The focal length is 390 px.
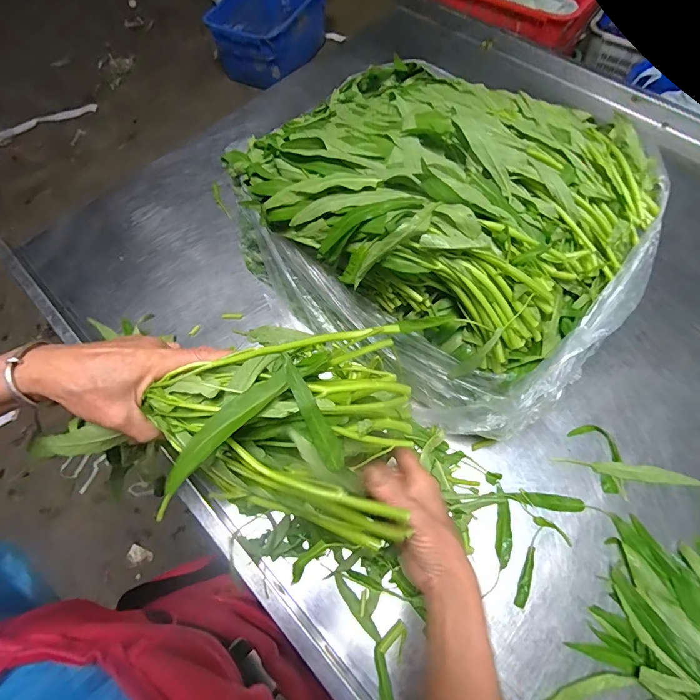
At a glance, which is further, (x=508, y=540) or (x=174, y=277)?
(x=174, y=277)

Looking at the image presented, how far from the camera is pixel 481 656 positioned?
28.6 cm

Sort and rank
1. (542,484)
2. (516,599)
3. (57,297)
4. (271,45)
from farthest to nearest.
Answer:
(271,45) → (57,297) → (542,484) → (516,599)

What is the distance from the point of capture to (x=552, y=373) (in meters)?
0.444

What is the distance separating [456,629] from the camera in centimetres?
29.9

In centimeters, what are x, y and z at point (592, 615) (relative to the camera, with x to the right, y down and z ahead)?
(28.2, 30.9, 45.5)

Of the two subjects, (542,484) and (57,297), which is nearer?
(542,484)

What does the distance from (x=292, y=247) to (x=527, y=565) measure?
50.7 cm

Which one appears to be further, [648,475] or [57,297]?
[57,297]

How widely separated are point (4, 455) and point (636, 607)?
171.1 centimetres

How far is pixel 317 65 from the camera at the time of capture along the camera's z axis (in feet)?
2.953

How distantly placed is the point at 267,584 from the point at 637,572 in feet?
1.428

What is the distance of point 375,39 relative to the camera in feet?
3.000

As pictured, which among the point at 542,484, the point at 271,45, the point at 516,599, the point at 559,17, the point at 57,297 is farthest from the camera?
the point at 271,45

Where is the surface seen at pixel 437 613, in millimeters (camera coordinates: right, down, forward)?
(69, 208, 309)

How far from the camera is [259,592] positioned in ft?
1.487

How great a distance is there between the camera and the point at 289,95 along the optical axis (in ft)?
2.917

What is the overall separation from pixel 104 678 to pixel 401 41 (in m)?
1.169

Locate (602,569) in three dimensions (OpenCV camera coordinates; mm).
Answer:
(304, 264, 471)

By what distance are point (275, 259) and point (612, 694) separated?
2.184ft

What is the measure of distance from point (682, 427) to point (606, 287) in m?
0.269

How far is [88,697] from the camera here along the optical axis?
0.182 m

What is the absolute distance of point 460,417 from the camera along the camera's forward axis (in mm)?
488
